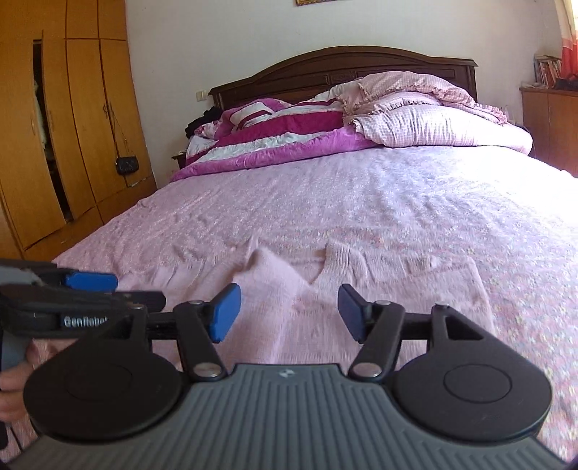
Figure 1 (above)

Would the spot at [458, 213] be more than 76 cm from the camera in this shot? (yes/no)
No
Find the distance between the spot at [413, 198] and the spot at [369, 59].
161.2 cm
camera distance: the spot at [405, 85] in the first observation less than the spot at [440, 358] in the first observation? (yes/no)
No
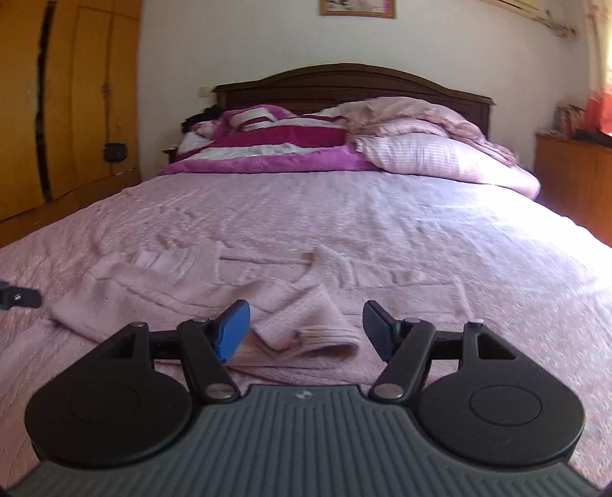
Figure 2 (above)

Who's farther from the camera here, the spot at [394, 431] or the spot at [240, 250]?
The spot at [240, 250]
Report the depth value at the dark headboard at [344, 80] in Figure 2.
178.2 cm
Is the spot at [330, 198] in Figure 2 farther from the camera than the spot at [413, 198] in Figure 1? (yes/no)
Yes
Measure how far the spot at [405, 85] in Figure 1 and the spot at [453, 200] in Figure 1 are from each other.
90.4 cm
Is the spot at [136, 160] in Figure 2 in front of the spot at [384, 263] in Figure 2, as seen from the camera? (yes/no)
No
